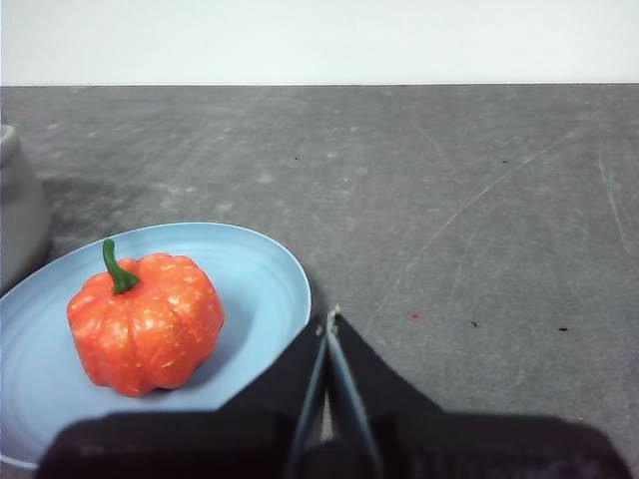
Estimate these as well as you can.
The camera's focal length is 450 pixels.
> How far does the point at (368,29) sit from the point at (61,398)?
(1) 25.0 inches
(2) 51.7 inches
(1)
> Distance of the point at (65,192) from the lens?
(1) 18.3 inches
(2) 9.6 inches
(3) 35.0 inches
(1)
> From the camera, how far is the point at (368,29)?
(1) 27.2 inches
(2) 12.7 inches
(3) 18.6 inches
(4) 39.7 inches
(1)
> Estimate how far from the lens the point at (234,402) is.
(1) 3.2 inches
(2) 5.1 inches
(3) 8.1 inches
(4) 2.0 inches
(1)
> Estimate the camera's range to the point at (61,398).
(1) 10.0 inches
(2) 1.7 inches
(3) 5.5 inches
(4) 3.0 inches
(1)
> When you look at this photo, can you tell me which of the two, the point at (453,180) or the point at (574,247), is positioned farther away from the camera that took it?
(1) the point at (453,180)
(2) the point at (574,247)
(1)
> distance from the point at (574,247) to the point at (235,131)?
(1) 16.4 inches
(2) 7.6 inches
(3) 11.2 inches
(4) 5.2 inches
(1)
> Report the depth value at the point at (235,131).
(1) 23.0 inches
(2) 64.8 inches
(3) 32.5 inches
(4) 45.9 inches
(1)
